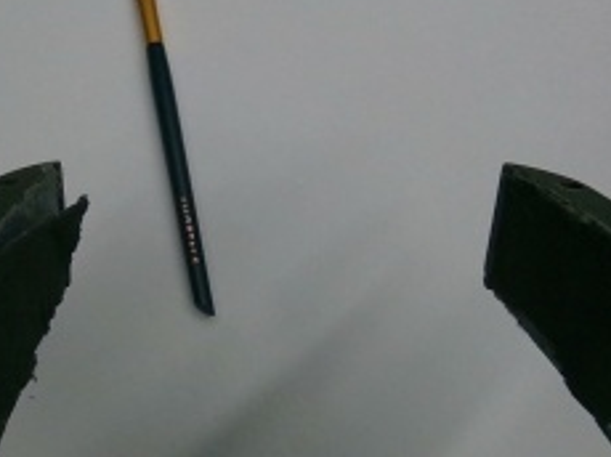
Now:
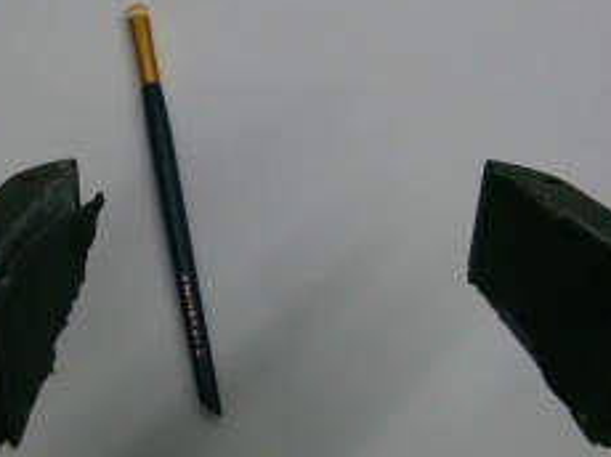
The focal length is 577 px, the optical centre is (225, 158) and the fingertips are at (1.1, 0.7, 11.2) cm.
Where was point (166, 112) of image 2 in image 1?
[168, 72]
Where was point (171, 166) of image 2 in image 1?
[175, 128]
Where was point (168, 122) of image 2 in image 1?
[170, 80]
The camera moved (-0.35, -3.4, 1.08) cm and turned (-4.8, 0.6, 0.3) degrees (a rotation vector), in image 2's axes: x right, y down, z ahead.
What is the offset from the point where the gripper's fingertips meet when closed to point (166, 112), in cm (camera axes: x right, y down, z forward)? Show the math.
In image 1: (168, 72)
Lens distortion: small
With the camera's turn undone = (168, 72) rotated by (4.8, -0.6, -0.3) degrees = (160, 22)
Disparity in y = 22 - 112 = -90 px
Pixels from centre = 22 - 158 = -136 px
Depth = (focal length * move down - pixels from centre * move ahead) / disparity = (577 * (-3.4) - (-136) * 1.08) / (-90) = (-1961.8 - (-146.88)) / (-90) = -1814.92 / (-90) = 20.2 cm
Right of the camera = (x - centre x) * depth / focal length = (166 - 225) * 20.2 / 577 = -2.1 cm
Down from the camera = (y - centre y) * depth / focal length = (112 - 158) * 20.2 / 577 = -1.6 cm
Offset = (right, down, depth) - fingertips = (-2.1, -1.6, 20.2) - (1.1, 0.7, 11.2) = (-3.2, -2.3, 9.0) cm
Is that point where the fingertips would close? no
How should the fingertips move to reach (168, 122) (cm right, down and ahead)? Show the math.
In image 1: (170, 80)
Lens distortion: small
With the camera's turn undone = (170, 80) rotated by (4.8, -0.6, -0.3) degrees = (162, 30)
Disparity in y = 30 - 122 = -92 px
Pixels from centre = 30 - 158 = -128 px
Depth = (focal length * move down - pixels from centre * move ahead) / disparity = (577 * (-3.4) - (-128) * 1.08) / (-92) = (-1961.8 - (-138.24)) / (-92) = -1823.56 / (-92) = 19.8 cm
Right of the camera = (x - centre x) * depth / focal length = (168 - 225) * 19.8 / 577 = -2.0 cm
Down from the camera = (y - centre y) * depth / focal length = (122 - 158) * 19.8 / 577 = -1.2 cm
Offset = (right, down, depth) - fingertips = (-2.0, -1.2, 19.8) - (1.1, 0.7, 11.2) = (-3.1, -1.9, 8.6) cm
Is that point where the fingertips would close? no
